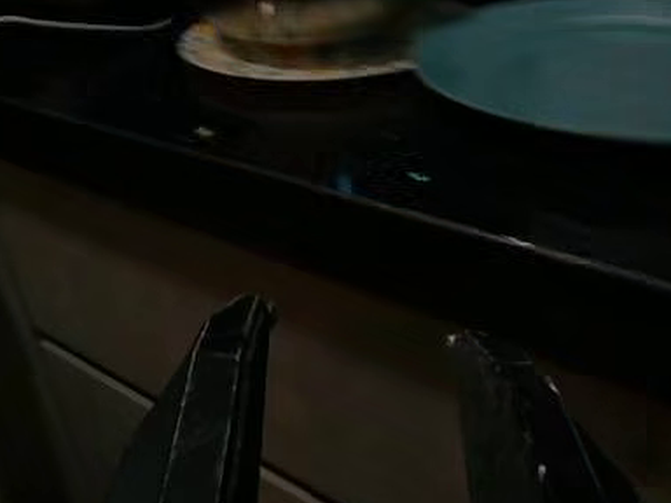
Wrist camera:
Input: Depth reading at point <233, 62>?
Output: 422mm
Input: Looking at this photo, is point <432, 25> or point <512, 357> farther from where the picture was taken?
Output: Point <432, 25>
Input: Work out whether point <214, 470> or point <84, 116> is the more distant one.
Output: Point <84, 116>
Input: Depth of point <296, 56> from the viewer?
Output: 406mm
Input: What's the range from the camera to point <467, 23>?
Output: 418mm
Input: How long would a straight line from point <233, 62> to point <214, 470> be?
Output: 379mm
